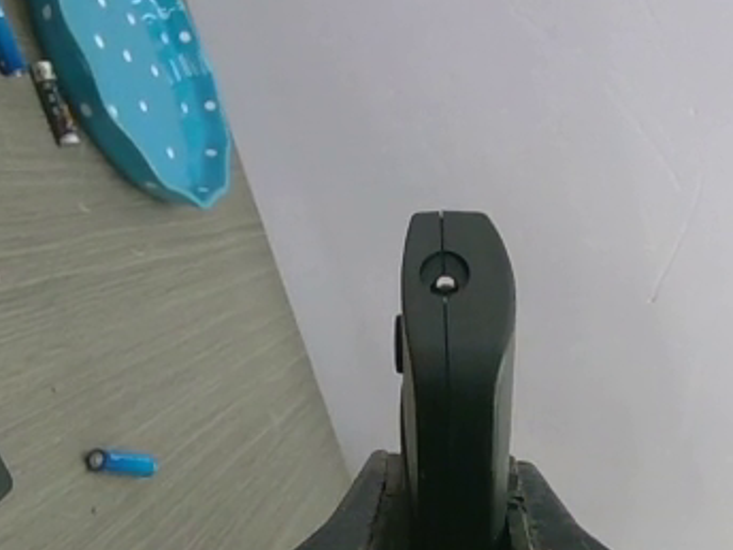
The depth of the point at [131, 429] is 17.1 inches.
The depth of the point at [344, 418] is 30.4 inches.
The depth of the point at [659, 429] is 28.7 inches.
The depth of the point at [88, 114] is 19.0 inches.
